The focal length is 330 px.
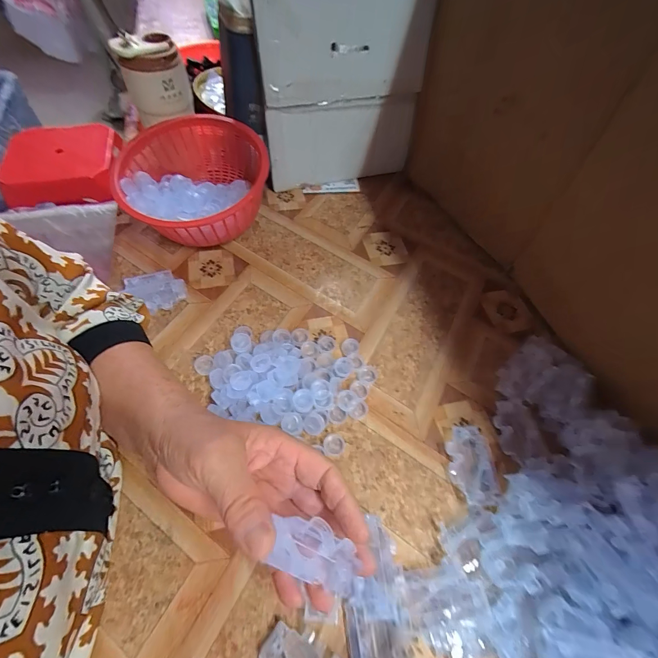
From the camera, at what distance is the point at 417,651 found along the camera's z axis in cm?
24.7

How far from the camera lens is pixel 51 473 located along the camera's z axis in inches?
7.59

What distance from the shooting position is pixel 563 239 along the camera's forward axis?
39.2 centimetres

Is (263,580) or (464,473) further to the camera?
(464,473)

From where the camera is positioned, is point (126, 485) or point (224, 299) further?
point (224, 299)

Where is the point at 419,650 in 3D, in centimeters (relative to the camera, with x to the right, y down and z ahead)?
(6.8, 24.0, 24.8)

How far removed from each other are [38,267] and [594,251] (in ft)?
1.890

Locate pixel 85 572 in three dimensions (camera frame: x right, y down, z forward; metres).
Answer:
(-0.153, 0.152, 0.207)

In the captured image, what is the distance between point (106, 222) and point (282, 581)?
3.239 ft

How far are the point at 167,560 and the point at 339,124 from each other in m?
0.539

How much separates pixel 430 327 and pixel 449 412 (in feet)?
0.340

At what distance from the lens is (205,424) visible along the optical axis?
0.744ft

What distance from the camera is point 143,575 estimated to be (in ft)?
0.855

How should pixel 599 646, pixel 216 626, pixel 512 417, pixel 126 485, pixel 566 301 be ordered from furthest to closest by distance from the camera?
1. pixel 566 301
2. pixel 512 417
3. pixel 126 485
4. pixel 216 626
5. pixel 599 646

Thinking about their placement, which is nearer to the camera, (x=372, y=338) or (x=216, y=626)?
(x=216, y=626)

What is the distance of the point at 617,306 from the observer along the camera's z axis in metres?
0.437

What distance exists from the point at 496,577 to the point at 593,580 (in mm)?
63

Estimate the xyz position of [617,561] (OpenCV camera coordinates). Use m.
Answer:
(0.201, 0.162, 0.230)

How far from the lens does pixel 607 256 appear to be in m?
0.399

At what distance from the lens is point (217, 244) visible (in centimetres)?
44.4

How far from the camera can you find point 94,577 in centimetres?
21.5

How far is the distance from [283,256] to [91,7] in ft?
7.355

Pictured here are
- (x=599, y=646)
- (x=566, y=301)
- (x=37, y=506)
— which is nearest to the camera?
(x=37, y=506)
